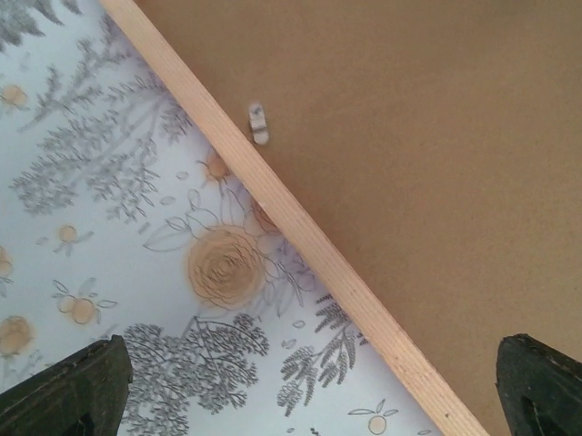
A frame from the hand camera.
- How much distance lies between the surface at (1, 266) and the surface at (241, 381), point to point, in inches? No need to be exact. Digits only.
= 6
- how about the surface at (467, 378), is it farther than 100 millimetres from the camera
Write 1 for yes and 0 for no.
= 1
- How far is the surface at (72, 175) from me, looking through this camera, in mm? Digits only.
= 219
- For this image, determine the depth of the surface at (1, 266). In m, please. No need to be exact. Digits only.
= 0.21
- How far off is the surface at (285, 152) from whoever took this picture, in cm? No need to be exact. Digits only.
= 20
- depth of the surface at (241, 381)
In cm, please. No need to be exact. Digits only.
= 19
